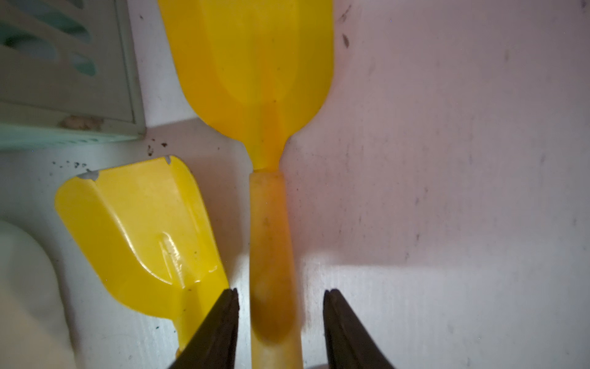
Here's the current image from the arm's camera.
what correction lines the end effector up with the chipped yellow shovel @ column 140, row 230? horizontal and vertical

Left: 81 mm and up: 15 mm

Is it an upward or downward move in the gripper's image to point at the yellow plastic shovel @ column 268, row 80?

Up

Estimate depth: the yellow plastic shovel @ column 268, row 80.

96 mm

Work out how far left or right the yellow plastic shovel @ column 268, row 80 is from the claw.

Left: 9 mm

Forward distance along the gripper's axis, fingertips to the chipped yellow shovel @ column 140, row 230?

29 mm

